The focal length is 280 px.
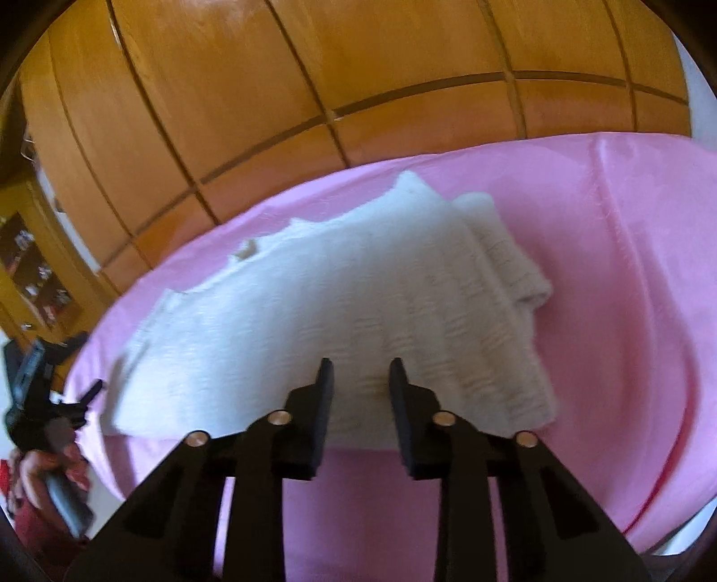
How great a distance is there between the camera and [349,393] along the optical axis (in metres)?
0.136

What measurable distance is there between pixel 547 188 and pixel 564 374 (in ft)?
0.790

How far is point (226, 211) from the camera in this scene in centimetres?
64.1

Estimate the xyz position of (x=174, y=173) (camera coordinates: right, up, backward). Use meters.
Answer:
(-0.481, 0.336, -0.554)

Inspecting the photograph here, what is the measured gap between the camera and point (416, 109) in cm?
43.6

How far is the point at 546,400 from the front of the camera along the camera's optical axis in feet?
0.317

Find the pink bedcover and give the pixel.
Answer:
(627,269)

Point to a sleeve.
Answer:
(506, 251)

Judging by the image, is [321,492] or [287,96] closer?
[321,492]

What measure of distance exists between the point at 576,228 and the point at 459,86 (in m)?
0.404

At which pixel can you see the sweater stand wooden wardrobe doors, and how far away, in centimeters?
(358,67), 38.6 centimeters

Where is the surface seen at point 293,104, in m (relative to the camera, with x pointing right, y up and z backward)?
(-0.129, 0.404, -0.452)

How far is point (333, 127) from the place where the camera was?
1.591ft

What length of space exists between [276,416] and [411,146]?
1.841 feet

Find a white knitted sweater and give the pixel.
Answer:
(340,314)

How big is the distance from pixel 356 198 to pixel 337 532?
0.401 meters

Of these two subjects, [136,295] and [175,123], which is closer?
[175,123]

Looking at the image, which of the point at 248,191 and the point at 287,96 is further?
the point at 248,191

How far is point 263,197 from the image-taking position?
0.610m

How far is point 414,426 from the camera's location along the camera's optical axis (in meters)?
0.078

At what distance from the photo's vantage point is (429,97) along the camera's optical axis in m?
0.413
